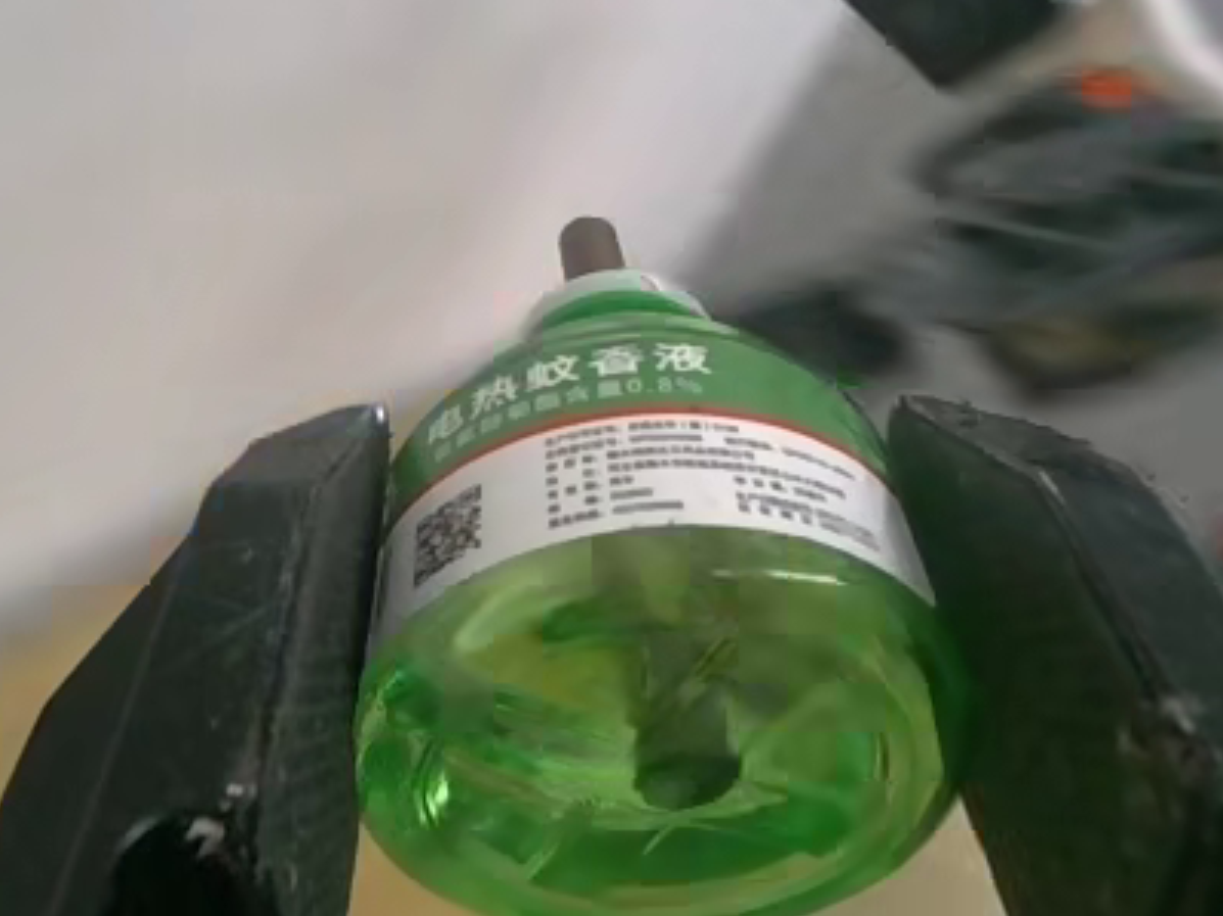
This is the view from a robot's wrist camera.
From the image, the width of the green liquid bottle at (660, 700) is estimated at 4.5cm.
